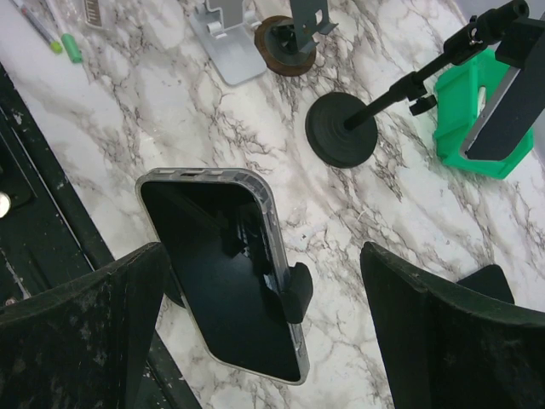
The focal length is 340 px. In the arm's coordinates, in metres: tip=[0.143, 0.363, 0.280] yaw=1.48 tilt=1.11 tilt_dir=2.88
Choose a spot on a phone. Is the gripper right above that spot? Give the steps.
Phone: pixel (213, 216)
Spot straight below the gripper: (258, 251)
Offset right in the image ≈ -0.021 m
Offset up in the image ≈ 0.016 m
Image right, in the arm's axes = (cos(yaw), sin(yaw)) = (cos(1.48), sin(1.48)) = (0.091, 0.996)
Image up, in the arm's axes = (-sin(yaw), cos(yaw)) = (-0.996, 0.091)
Move = offset right × image right + offset up × image up = -0.021 × (0.091, 0.996) + 0.016 × (-0.996, 0.091) = (-0.018, -0.019) m
New position = tip + move = (0.143, 0.363) + (-0.018, -0.019) = (0.125, 0.344) m
Length of the move = √((-0.018)² + (-0.019)²) = 0.026 m
Lined up (within 0.02 m)? 0.026 ≥ 0.02, so no
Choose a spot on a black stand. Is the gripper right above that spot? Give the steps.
Black stand: pixel (339, 125)
Spot straight below the gripper: (258, 251)
Offset right in the image ≈ 0.182 m
Offset up in the image ≈ 0.196 m
Image right, in the arm's axes = (cos(yaw), sin(yaw)) = (cos(1.48), sin(1.48)) = (0.091, 0.996)
Image up, in the arm's axes = (-sin(yaw), cos(yaw)) = (-0.996, 0.091)
Move = offset right × image right + offset up × image up = 0.182 × (0.091, 0.996) + 0.196 × (-0.996, 0.091) = (-0.179, 0.199) m
New position = tip + move = (0.143, 0.363) + (-0.179, 0.199) = (-0.036, 0.562) m
Length of the move = √((-0.179)² + 0.199²) = 0.268 m
Lined up (within 0.02 m)? 0.268 ≥ 0.02, so no
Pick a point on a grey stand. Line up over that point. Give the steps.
Grey stand: pixel (220, 21)
Spot straight below the gripper: (258, 251)
Offset right in the image ≈ 0.007 m, ignoring height (the point only appears left of the landing spot because of the viewpoint)
Offset up in the image ≈ 0.293 m
Image right, in the arm's axes = (cos(yaw), sin(yaw)) = (cos(1.48), sin(1.48)) = (0.091, 0.996)
Image up, in the arm's axes = (-sin(yaw), cos(yaw)) = (-0.996, 0.091)
Move = offset right × image right + offset up × image up = 0.007 × (0.091, 0.996) + 0.293 × (-0.996, 0.091) = (-0.291, 0.034) m
New position = tip + move = (0.143, 0.363) + (-0.291, 0.034) = (-0.148, 0.397) m
Length of the move = √((-0.291)² + 0.034²) = 0.293 m
Lined up to begin with (within 0.02 m)? 0.293 ≥ 0.02, so no
